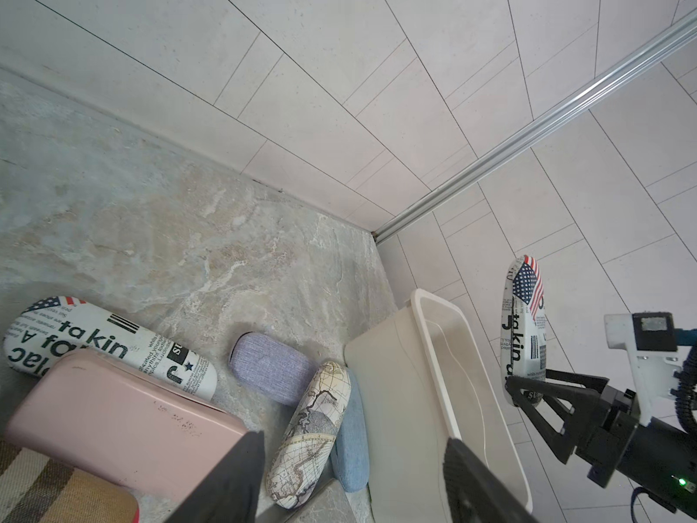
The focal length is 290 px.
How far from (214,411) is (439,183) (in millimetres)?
677

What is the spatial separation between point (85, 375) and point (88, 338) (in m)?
0.038

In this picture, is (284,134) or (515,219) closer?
(284,134)

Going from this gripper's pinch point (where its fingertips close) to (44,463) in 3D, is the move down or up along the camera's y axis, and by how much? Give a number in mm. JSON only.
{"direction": "down", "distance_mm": 63}

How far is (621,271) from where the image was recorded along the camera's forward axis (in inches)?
21.09

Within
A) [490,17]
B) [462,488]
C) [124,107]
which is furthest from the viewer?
[490,17]

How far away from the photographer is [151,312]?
0.311 meters

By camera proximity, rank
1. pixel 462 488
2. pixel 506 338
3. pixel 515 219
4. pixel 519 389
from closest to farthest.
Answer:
1. pixel 462 488
2. pixel 519 389
3. pixel 506 338
4. pixel 515 219

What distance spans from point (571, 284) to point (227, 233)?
65.5 centimetres

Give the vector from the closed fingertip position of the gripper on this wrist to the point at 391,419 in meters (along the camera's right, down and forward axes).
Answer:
(0.059, 0.157, 0.314)

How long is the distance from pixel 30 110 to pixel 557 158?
33.22 inches

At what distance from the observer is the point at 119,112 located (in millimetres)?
391

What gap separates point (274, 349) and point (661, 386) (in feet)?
1.283

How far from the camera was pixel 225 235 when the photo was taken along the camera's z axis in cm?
43.0

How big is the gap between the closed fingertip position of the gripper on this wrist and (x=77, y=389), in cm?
22.7

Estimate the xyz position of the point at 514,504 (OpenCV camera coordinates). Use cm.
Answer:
(3.7, 5.0, 6.1)

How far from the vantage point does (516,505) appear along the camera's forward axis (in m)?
0.061

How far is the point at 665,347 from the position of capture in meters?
0.253

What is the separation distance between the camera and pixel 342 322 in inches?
21.33

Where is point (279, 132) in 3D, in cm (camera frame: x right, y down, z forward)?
(-11.4, -19.9, 49.7)

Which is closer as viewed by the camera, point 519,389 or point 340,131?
point 519,389

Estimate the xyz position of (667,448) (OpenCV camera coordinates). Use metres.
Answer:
(0.277, 0.151, 0.237)

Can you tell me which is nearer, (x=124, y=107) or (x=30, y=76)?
(x=30, y=76)

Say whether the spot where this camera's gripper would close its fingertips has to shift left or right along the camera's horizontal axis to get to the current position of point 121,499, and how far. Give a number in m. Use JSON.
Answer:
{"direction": "left", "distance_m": 0.167}

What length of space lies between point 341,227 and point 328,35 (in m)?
0.365

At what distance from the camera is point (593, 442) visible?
25.6cm

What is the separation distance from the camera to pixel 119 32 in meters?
0.339
